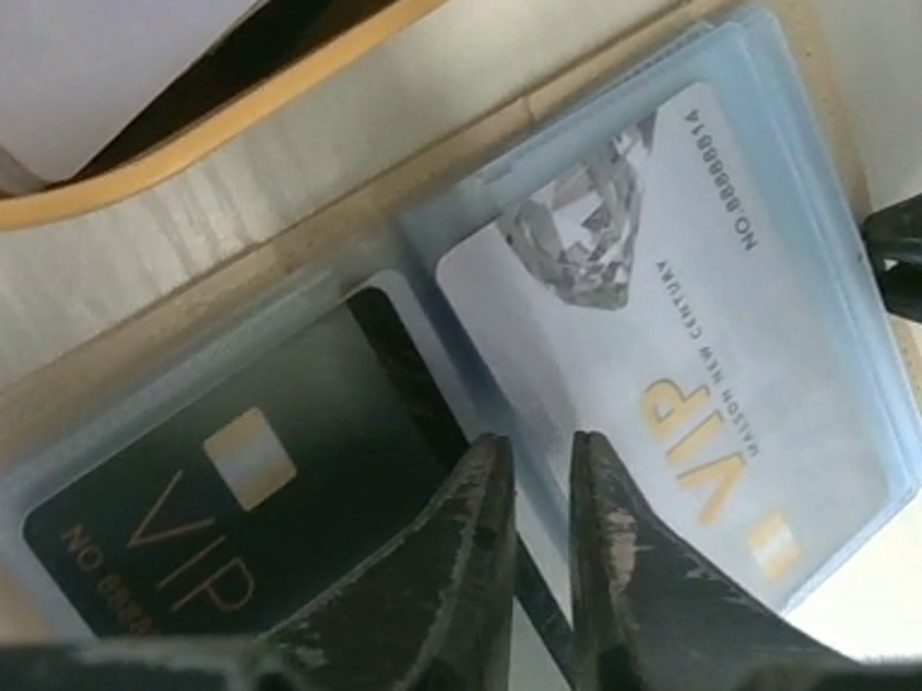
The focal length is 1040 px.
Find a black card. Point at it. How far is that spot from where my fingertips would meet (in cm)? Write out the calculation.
Where the fingertips would meet: pixel (539, 458), depth ≈ 14.9 cm
Black card: pixel (227, 516), depth ≈ 13.0 cm
Forward = object depth − fingertip depth = 13.0 − 14.9 = -1.9 cm
Right of the fingertips ≈ -3.9 cm
Down from the fingertips ≈ 0.5 cm
Distance = √(forward² + right² + down²) = √((-1.9)² + (-3.9)² + 0.5²) = 4.4 cm
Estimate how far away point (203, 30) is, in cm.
10.5
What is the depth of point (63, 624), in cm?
12.3
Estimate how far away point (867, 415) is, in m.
0.19
